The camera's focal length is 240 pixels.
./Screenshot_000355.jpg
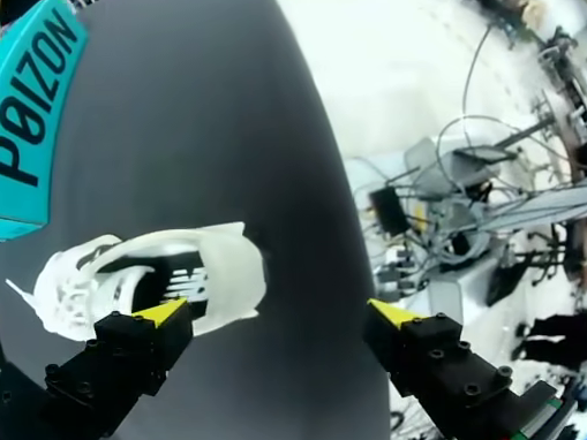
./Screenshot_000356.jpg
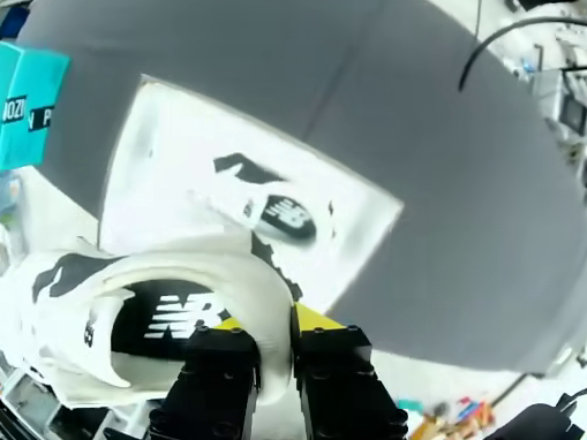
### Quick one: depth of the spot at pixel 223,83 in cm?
32.5 centimetres.

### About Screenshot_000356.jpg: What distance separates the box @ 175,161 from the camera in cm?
30.2 centimetres.

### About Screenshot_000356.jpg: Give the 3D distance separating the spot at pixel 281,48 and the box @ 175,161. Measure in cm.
Looks like 23.4 centimetres.

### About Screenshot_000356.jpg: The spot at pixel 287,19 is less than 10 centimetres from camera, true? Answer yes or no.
no

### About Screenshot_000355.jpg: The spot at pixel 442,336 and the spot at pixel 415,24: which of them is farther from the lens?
My answer is the spot at pixel 415,24.

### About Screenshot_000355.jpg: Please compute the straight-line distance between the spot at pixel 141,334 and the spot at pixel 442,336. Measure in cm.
Around 9.9 centimetres, point to point.

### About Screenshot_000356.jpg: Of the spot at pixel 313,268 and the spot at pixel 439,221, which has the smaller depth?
The spot at pixel 313,268 sits closer.

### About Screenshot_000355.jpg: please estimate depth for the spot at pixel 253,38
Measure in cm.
Estimated at 27.1 centimetres.

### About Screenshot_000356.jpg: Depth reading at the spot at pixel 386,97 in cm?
It's 32.5 centimetres away.

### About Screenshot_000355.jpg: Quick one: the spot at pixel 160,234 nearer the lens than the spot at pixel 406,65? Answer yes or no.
yes

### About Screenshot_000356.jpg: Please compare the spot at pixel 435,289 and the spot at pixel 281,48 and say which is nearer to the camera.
The spot at pixel 281,48 is the nearer one.

